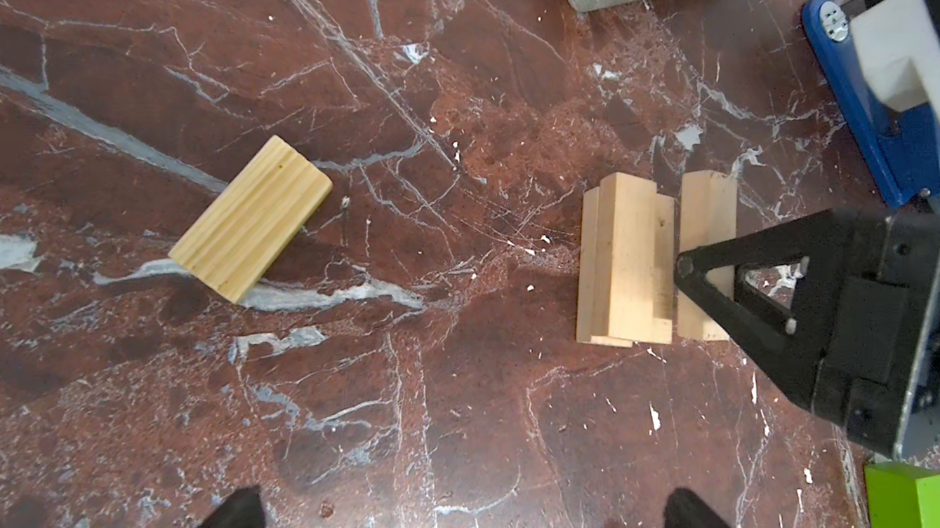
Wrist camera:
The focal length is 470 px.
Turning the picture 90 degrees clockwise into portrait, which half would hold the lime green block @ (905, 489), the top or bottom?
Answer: Bottom.
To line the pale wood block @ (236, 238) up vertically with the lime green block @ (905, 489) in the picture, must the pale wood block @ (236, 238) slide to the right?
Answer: Yes.
